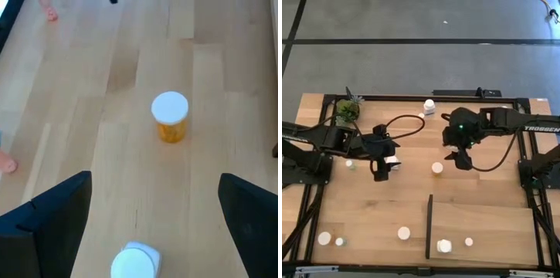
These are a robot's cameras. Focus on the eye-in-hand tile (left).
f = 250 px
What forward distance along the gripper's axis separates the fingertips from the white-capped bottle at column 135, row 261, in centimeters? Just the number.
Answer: 7.7
